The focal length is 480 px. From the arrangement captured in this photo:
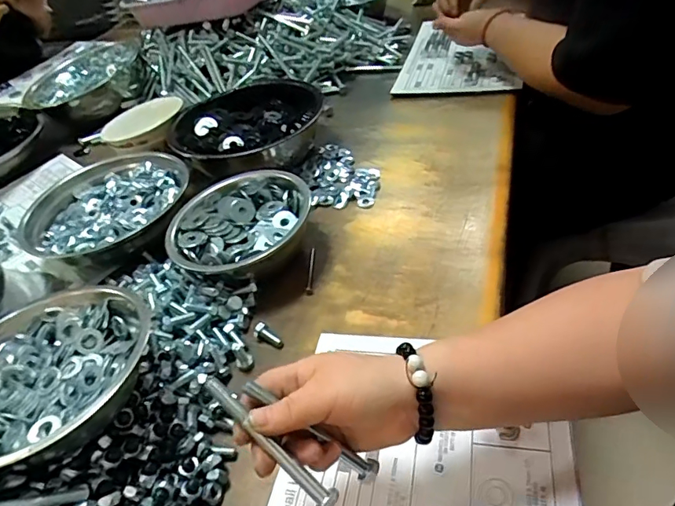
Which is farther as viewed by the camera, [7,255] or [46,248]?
[7,255]

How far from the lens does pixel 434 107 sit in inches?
33.62

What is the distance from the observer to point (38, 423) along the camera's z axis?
0.369 m

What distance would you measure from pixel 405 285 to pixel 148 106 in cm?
57.6

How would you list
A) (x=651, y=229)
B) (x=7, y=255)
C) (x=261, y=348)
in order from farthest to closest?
(x=651, y=229)
(x=7, y=255)
(x=261, y=348)

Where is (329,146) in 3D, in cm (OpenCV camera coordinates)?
(-1.2, -17.1, 78.0)

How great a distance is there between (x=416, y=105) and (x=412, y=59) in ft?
0.582

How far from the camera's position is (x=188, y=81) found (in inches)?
38.79

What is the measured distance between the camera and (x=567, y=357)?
29.5 cm

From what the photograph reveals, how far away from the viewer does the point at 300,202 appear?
58.5cm

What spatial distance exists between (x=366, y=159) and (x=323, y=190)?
98 mm

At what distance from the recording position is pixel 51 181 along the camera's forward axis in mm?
864

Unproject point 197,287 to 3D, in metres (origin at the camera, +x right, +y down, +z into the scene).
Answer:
(-0.155, 0.038, 0.545)

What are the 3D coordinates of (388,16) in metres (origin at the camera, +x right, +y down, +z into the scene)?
(0.139, -0.643, 1.312)

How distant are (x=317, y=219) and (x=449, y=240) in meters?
0.181

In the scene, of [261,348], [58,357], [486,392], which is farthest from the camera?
[261,348]

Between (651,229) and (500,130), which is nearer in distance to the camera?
(500,130)

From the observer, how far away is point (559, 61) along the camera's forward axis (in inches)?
27.74

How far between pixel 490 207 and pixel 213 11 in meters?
0.741

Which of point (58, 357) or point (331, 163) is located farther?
point (331, 163)

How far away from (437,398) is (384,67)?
0.852m

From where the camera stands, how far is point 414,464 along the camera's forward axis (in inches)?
14.78

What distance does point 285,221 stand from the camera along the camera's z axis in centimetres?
57.6
